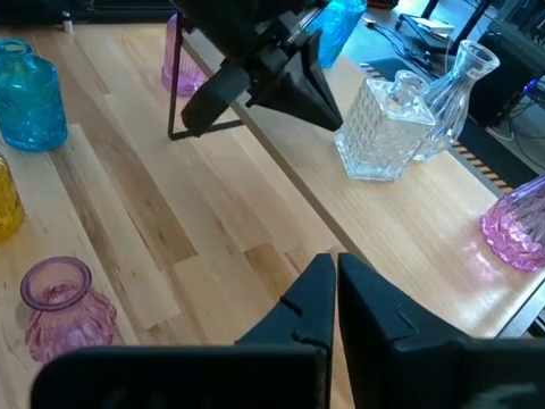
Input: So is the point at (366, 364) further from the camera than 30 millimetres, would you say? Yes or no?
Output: Yes.
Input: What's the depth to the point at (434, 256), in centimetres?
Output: Roughly 29.1 centimetres.
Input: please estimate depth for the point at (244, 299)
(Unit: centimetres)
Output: Roughly 38.5 centimetres.
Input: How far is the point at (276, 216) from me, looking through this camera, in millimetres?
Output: Roughly 465 millimetres.
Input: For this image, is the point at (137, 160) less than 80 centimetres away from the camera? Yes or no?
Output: Yes.
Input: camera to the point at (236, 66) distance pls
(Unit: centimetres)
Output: Roughly 24.7 centimetres.
